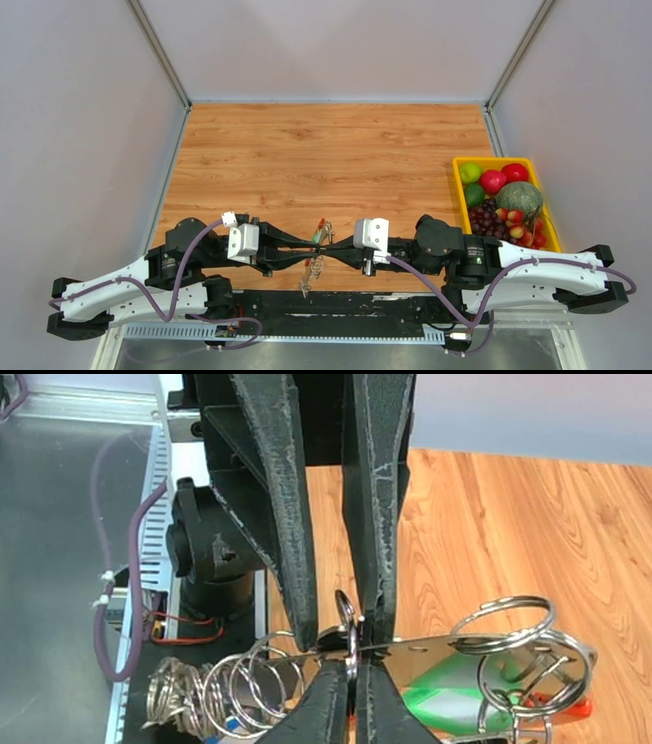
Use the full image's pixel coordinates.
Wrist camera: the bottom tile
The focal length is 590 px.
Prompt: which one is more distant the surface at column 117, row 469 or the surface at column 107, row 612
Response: The surface at column 117, row 469.

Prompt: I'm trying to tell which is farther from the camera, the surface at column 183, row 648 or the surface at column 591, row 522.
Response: The surface at column 591, row 522.

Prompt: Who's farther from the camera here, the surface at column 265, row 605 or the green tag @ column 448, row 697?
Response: The surface at column 265, row 605.

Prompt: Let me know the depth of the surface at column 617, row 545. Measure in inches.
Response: 27.8 inches.

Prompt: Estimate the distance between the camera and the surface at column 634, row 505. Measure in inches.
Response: 30.0 inches.

